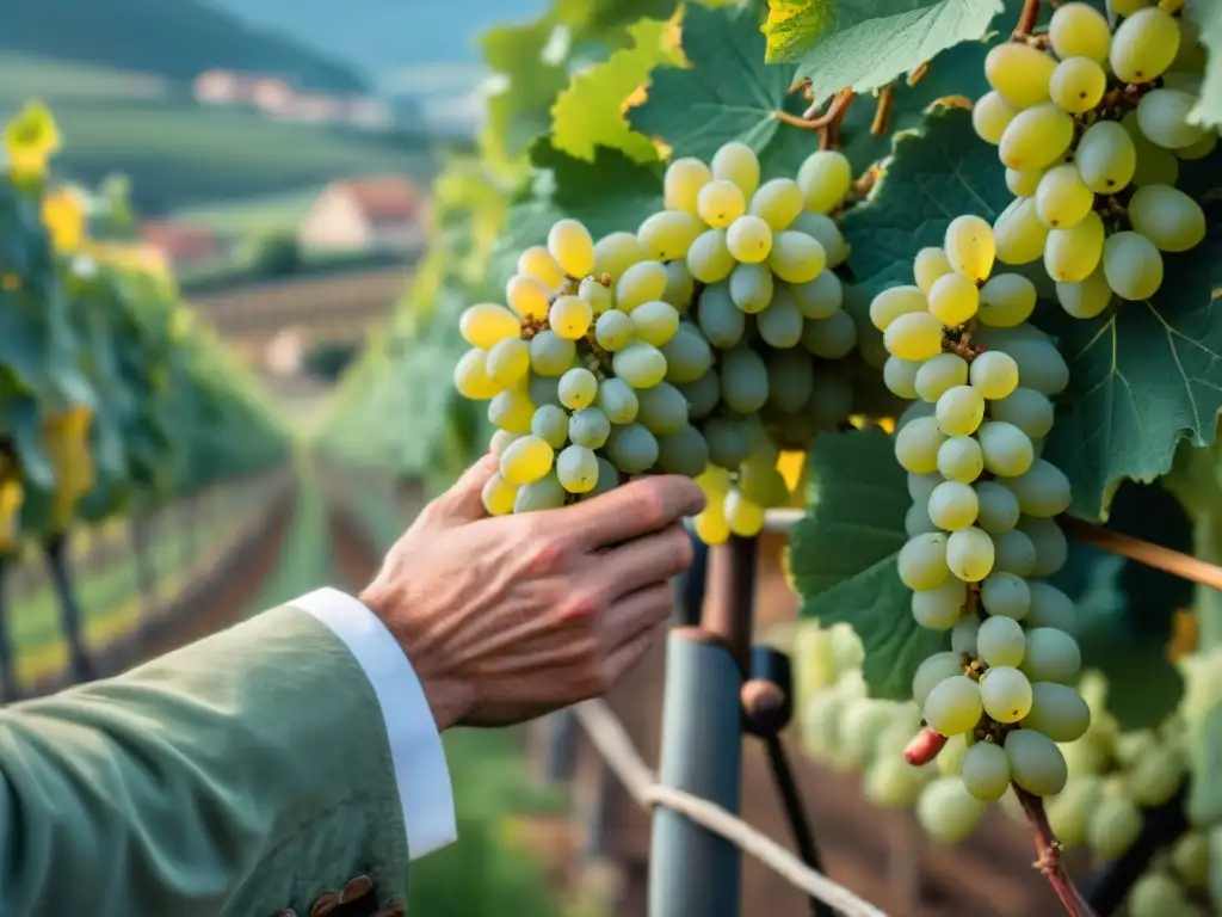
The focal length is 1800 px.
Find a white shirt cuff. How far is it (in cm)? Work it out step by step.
Position in the image: (399, 718)
Endpoints: (338, 591), (450, 843)
Size in pixels = √((450 − 338)² + (843 − 591)²) = 276 px
Real size ≈ 9.9 cm
Depth = focal length × real size ÷ size in pixels = 1800 × 9.9 ÷ 276 = 64.6 cm
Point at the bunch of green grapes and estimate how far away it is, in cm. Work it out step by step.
Position in the image: (982, 515)
Endpoints: (954, 221), (1007, 788)
Size in pixels = √((1007 − 954)² + (788 − 221)²) = 569 px
Real size ≈ 19.3 cm
Depth = focal length × real size ÷ size in pixels = 1800 × 19.3 ÷ 569 = 61.1 cm
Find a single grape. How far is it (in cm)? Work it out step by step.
Position in the image: (1057, 712)
Endpoints: (1031, 695), (1085, 731)
Size in pixels = √((1085 − 1031)² + (731 − 695)²) = 65 px
Real size ≈ 2.1 cm
Depth = focal length × real size ÷ size in pixels = 1800 × 2.1 ÷ 65 = 58.2 cm
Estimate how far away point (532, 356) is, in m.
0.641
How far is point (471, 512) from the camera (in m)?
0.667
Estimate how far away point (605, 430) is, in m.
0.633
